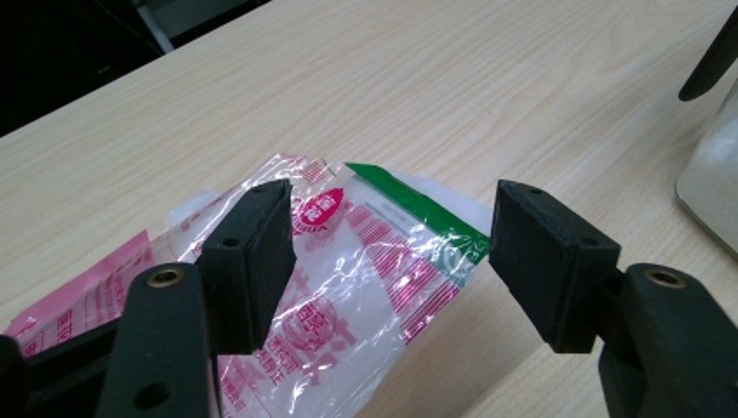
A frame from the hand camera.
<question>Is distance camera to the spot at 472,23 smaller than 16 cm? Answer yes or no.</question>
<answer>No</answer>
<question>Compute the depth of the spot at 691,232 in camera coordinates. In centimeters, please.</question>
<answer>16.3 cm</answer>
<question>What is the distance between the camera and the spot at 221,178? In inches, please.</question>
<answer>9.9 in</answer>
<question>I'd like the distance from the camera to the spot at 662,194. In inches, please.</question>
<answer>7.0 in</answer>
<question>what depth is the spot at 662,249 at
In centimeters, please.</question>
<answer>16.1 cm</answer>
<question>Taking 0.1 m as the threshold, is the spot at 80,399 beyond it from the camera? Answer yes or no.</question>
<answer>No</answer>
